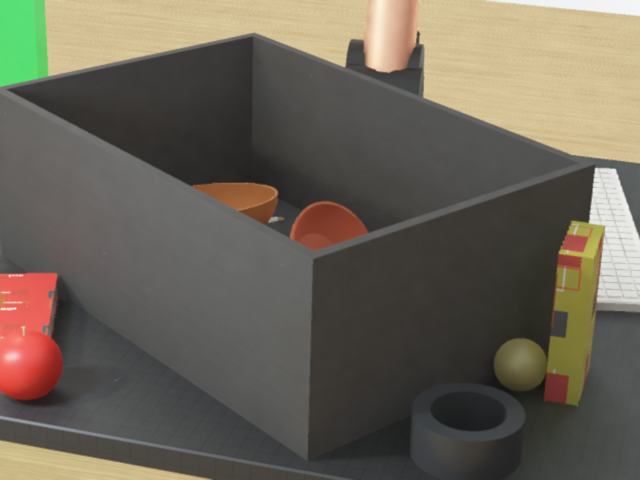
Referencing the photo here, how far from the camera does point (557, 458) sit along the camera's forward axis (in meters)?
1.503

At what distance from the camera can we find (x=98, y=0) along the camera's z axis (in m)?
6.073

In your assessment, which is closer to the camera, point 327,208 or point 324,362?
point 324,362

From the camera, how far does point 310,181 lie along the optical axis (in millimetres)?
2014

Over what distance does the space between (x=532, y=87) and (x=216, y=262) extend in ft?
12.560

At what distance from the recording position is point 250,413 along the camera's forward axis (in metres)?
1.546

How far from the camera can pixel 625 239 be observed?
76.82 inches

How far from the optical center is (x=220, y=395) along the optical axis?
1582mm

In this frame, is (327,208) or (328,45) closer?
(327,208)

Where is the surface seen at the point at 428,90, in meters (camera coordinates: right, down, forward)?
(0.371, -0.511, 5.160)

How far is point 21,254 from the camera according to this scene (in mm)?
1858

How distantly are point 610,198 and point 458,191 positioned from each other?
14.40 inches

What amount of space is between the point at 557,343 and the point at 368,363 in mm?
214

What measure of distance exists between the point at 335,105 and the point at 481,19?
4.142 m

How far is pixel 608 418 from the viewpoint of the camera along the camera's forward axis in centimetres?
157.6

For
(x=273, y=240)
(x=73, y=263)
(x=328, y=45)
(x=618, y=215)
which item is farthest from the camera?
(x=328, y=45)

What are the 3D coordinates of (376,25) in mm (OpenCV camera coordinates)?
(76, -288, 2025)
